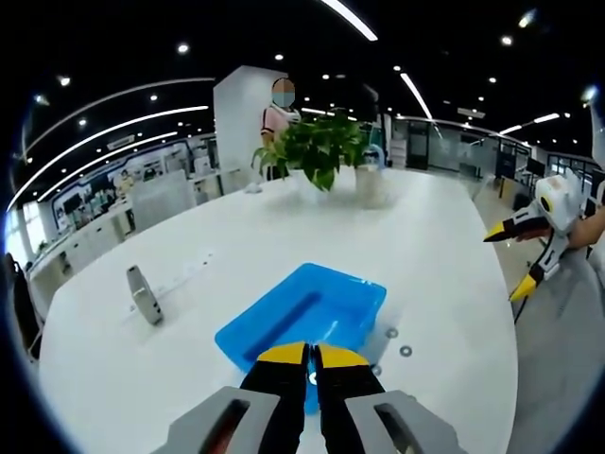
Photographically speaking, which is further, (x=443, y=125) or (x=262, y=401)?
(x=443, y=125)

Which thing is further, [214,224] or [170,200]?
[170,200]

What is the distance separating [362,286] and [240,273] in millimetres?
233

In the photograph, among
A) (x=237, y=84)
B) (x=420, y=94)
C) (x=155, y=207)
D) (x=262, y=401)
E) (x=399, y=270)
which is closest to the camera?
(x=262, y=401)

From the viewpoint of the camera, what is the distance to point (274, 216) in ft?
2.040

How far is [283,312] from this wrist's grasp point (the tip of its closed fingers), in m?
0.146

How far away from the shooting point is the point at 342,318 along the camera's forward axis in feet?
0.839

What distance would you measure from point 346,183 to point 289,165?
0.439 metres

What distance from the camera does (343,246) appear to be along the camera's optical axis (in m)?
0.430

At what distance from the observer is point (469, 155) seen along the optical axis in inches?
150.86

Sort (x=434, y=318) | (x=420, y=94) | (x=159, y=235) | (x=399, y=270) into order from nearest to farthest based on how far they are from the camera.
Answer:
(x=434, y=318)
(x=399, y=270)
(x=159, y=235)
(x=420, y=94)

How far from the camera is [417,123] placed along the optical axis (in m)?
4.243

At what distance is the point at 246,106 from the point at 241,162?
1034 millimetres

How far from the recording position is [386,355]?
19.9cm

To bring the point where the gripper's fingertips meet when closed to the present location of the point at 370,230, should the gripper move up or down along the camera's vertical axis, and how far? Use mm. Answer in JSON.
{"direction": "up", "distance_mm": 97}

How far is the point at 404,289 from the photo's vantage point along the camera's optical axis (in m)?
0.293

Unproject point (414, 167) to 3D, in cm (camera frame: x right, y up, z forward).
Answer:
(286.8, 219.0, 479.1)

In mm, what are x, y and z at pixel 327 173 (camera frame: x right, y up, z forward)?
(47, 226, 597)

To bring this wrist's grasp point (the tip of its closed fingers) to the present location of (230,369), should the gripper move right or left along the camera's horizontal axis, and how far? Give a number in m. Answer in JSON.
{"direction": "left", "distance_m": 0.103}

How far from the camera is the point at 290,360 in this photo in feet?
0.267

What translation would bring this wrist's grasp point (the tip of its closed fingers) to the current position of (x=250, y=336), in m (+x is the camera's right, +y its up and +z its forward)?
(-0.077, -0.048, 0.095)

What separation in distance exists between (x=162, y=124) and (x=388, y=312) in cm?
556.1

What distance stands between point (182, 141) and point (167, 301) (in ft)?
16.883

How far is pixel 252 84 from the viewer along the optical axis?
2.535m

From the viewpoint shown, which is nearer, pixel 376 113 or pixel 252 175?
pixel 376 113

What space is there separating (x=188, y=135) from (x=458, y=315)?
5.494 m

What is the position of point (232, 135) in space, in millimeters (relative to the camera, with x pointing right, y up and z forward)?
(-1469, 2001, 3019)
